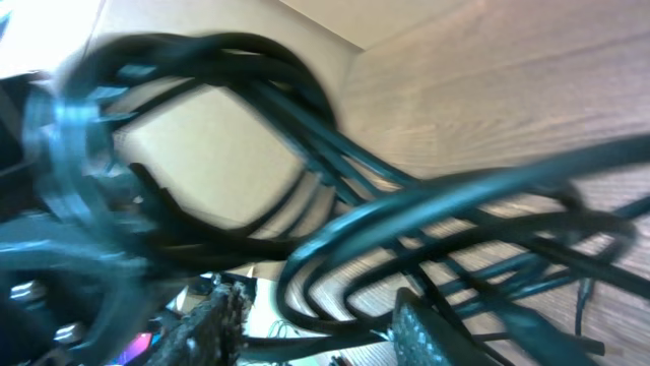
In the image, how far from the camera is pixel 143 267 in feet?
0.295

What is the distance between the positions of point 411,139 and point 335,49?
20.03 inches

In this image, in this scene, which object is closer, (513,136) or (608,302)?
(608,302)

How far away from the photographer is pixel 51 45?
0.763 m

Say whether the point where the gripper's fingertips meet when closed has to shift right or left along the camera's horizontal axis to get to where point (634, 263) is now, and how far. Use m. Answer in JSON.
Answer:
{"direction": "right", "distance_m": 0.295}

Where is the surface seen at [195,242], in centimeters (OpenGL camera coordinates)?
(-3.6, -1.7, -9.2)

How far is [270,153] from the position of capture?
99.1cm

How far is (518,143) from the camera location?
1.481ft

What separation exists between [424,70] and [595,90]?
35.3 centimetres

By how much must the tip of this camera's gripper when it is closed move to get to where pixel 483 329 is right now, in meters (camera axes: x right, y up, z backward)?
(0.206, -0.154, -0.322)

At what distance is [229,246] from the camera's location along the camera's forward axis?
9.6 centimetres

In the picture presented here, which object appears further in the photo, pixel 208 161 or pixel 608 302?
pixel 208 161

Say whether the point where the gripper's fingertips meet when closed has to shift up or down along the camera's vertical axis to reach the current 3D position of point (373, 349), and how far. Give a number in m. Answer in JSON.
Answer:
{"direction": "down", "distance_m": 0.263}

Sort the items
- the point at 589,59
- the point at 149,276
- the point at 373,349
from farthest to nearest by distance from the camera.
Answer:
1. the point at 373,349
2. the point at 589,59
3. the point at 149,276

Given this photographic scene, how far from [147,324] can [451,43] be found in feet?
2.274

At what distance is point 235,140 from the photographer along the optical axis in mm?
949

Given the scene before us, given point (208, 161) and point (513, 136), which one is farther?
point (208, 161)

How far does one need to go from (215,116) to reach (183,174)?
184 mm

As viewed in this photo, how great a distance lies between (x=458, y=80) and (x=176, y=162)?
0.724 metres

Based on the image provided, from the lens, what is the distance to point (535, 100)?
448 mm

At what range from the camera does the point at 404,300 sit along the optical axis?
83 mm

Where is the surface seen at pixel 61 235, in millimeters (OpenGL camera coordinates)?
(-81, -17, -101)

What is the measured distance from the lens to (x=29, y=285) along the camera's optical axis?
116 millimetres

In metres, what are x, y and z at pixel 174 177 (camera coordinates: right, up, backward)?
(-0.405, 0.011, -0.900)

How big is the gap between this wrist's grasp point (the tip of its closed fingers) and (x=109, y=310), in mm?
73

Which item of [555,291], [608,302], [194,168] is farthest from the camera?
[194,168]

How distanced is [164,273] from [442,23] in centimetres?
75.4
